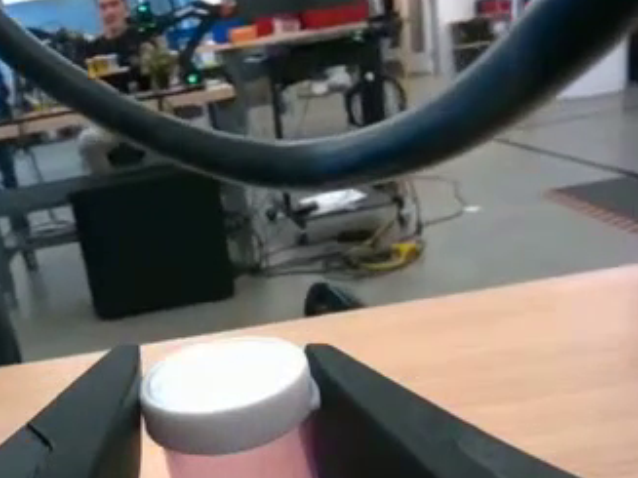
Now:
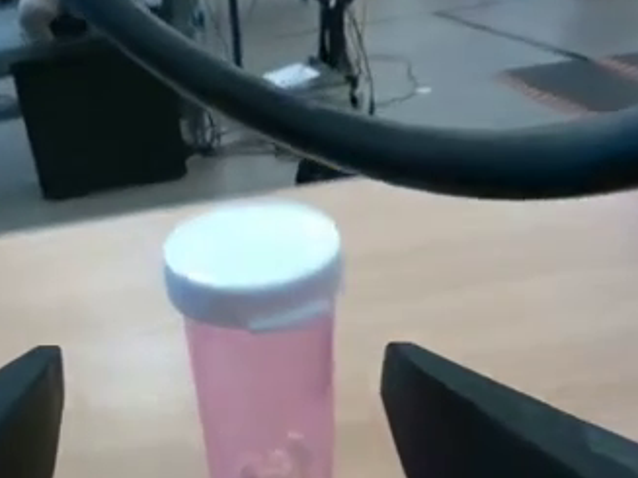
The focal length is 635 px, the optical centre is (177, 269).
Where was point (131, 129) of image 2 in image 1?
[182, 251]
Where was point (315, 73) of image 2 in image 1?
[361, 194]
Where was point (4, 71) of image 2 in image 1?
[63, 199]
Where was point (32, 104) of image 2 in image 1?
[88, 228]
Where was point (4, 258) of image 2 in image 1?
[39, 382]
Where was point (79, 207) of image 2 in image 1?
[130, 326]
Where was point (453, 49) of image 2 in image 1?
[499, 169]
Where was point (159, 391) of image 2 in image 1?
out of view
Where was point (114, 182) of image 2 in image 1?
[165, 301]
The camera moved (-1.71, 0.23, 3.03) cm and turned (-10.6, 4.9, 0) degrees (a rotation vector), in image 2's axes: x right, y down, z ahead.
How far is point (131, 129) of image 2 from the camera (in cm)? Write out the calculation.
Match in image 1: (182, 251)
Lens distortion: small
With the camera's turn undone = (182, 251) rotated by (10.6, -4.9, 0) degrees = (127, 131)
Parallax in x = 127 − 131 = -4 px, too small to triangulate
Depth by eye ≈ 246.9 cm
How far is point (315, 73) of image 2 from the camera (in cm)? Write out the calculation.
Match in image 1: (361, 194)
Lens distortion: small
With the camera's turn undone = (361, 194) rotated by (10.6, -4.9, 0) degrees = (309, 74)
Parallax in x = 309 − 315 = -6 px, too small to triangulate
Depth by eye ≈ 303.1 cm
